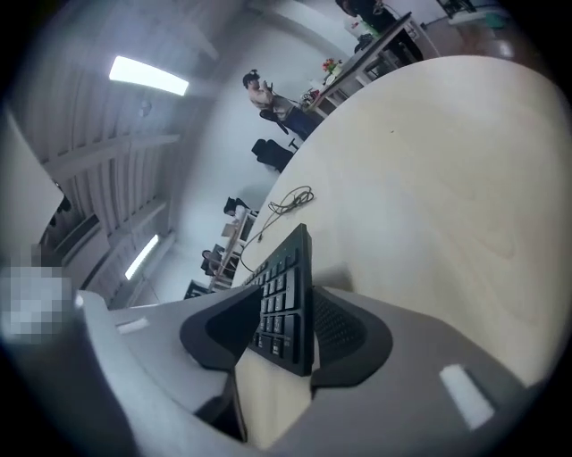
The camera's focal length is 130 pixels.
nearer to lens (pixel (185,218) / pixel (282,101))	pixel (282,101)
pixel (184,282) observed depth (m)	2.8
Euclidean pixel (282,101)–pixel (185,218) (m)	3.1
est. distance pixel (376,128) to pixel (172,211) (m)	3.8
